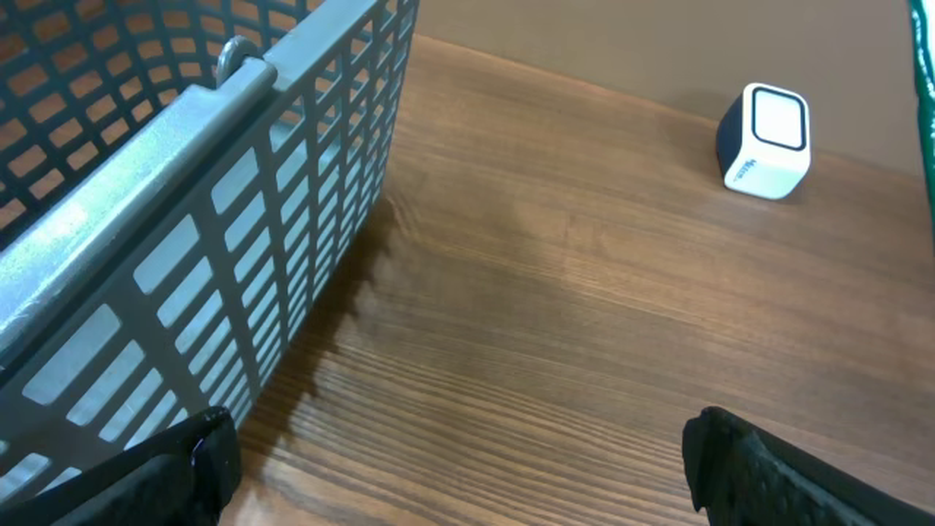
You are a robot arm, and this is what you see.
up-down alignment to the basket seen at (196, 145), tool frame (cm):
up 4.4
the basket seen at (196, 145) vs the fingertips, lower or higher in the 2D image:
higher
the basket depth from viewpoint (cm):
13.0
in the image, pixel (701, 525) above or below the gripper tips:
below
